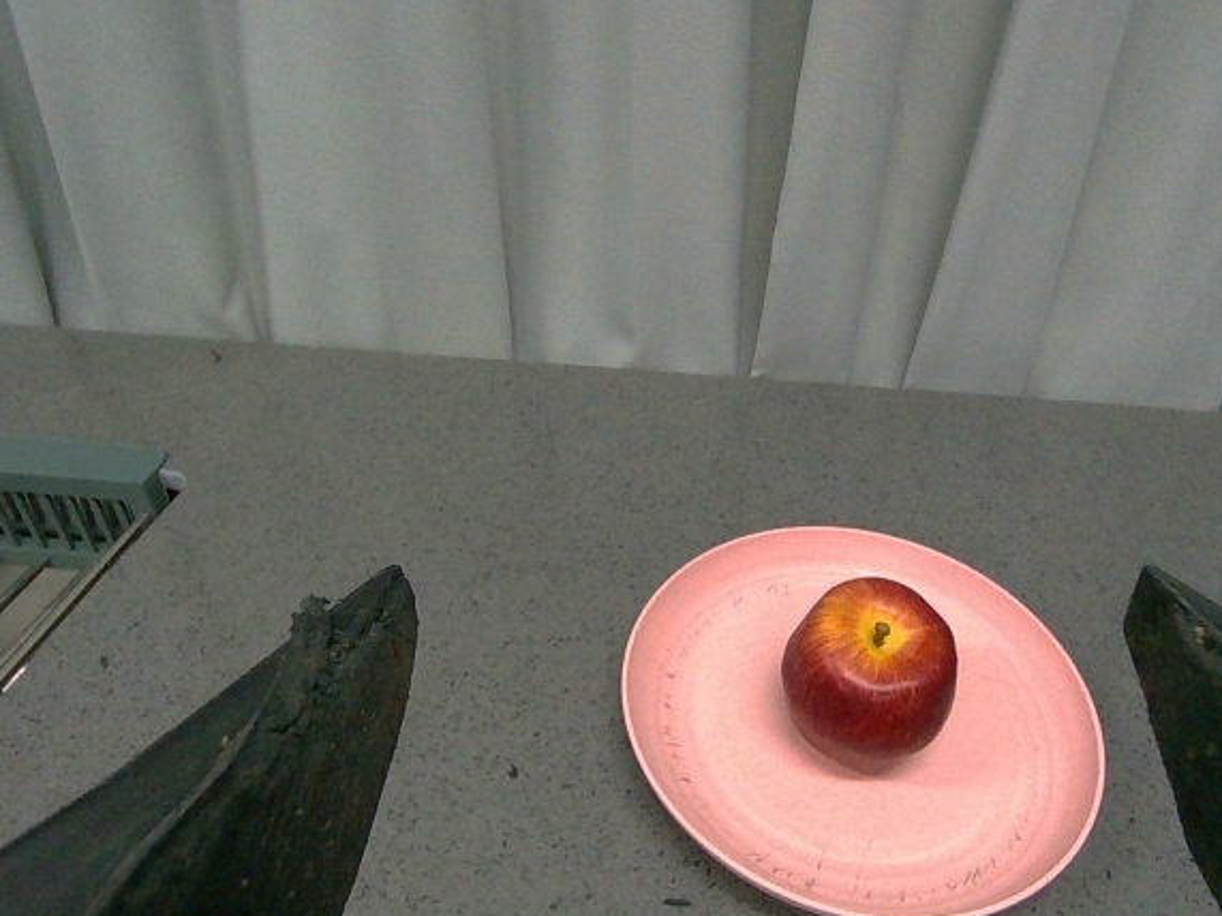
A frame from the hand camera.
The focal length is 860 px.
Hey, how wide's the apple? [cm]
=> approximately 7.5 cm
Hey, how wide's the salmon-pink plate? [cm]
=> approximately 22.3 cm
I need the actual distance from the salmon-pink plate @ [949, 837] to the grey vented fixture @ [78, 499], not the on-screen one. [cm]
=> approximately 58.6 cm
